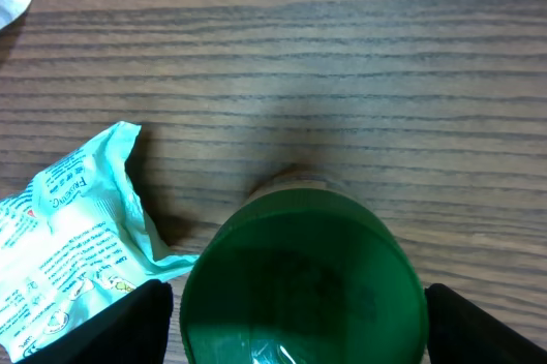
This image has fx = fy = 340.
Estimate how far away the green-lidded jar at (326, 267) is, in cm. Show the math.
Actual size ≈ 5.4 cm
Endpoints: (194, 267), (412, 267)
Apparent size = 412 - 194 = 218 px
Depth = focal length * actual size / apparent size = 340 * 5.4 / 218 = 8.4 cm
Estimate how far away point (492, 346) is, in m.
0.062
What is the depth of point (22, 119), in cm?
16.5
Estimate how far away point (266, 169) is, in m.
0.167
